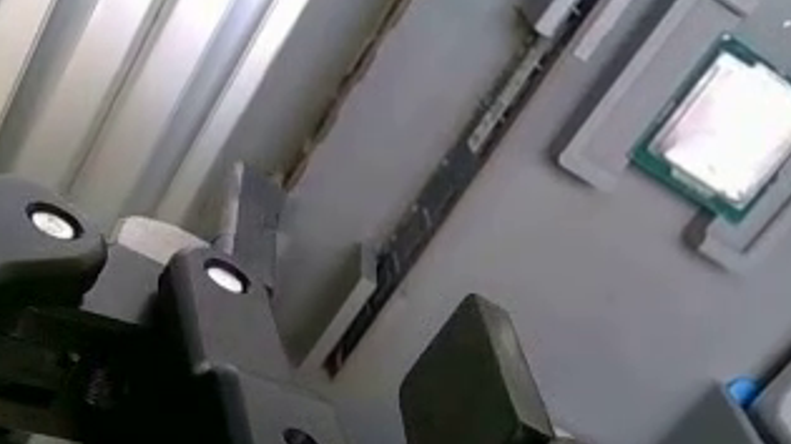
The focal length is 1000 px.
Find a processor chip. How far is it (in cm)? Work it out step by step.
Pixel: (739, 119)
Edges: (685, 192), (778, 73)
Size in the image = √((778 − 685)² + (192 − 73)²) = 151 px
Physical size ≈ 3.6 cm
Depth = focal length × physical size / size in the image = 1000 × 3.6 / 151 = 23.8 cm
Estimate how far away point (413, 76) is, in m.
0.255
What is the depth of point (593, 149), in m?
0.254
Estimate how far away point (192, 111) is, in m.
0.267
